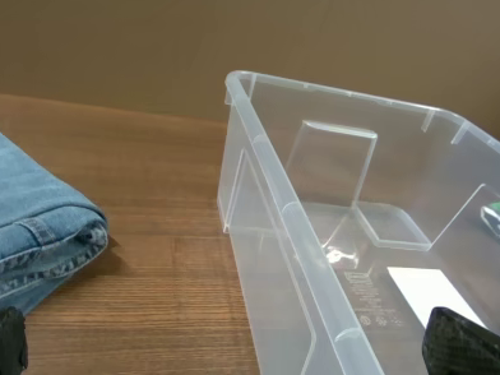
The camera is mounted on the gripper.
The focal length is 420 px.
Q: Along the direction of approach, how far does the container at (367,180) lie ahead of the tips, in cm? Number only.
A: 37.8
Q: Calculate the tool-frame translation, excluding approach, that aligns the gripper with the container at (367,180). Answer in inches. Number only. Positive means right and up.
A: [6.5, -5.7]
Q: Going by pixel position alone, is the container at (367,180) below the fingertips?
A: no
